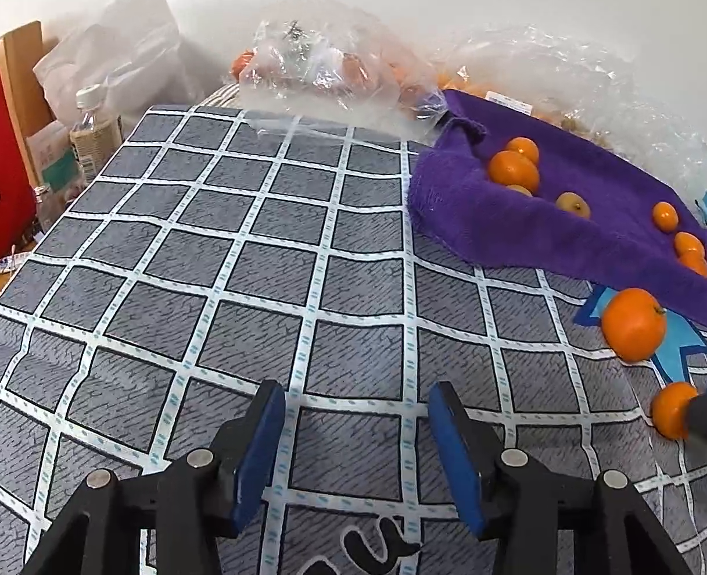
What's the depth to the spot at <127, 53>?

about 0.292 meters

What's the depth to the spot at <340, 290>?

about 0.159 meters

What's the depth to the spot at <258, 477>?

about 0.077 meters

